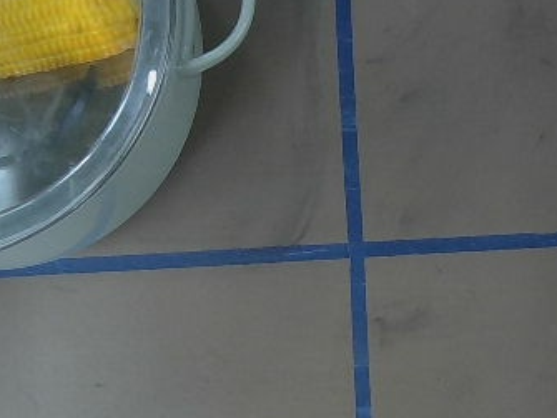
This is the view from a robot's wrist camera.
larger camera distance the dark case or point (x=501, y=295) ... Not in frame.
